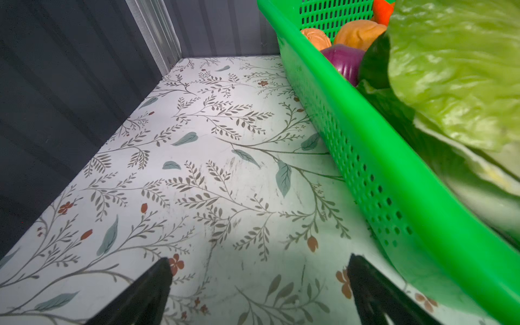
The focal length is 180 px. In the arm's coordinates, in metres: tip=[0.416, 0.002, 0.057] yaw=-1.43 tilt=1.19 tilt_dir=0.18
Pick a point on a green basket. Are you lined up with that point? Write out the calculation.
Green basket: at (443, 249)
Going straight down, the gripper lands at: (264, 285)
Offset right in the image ≈ 0.056 m
Offset up in the image ≈ -0.008 m (measured parallel to the ground, though from here the point appears above the landing spot)
Image right, in the arm's axes = (cos(yaw), sin(yaw)) = (cos(-1.43), sin(-1.43)) = (0.140, -0.990)
Image up, in the arm's axes = (-sin(yaw), cos(yaw)) = (0.990, 0.140)
Move = offset right × image right + offset up × image up = 0.056 × (0.140, -0.990) + (-0.008) × (0.990, 0.140) = (0.000, -0.057) m
New position = tip + move = (0.416, 0.002) + (0.000, -0.057) = (0.416, -0.055) m
Length of the move = √(0.000² + (-0.057)²) = 0.057 m
Lined up (within 0.02 m)? 0.057 ≥ 0.02, so no
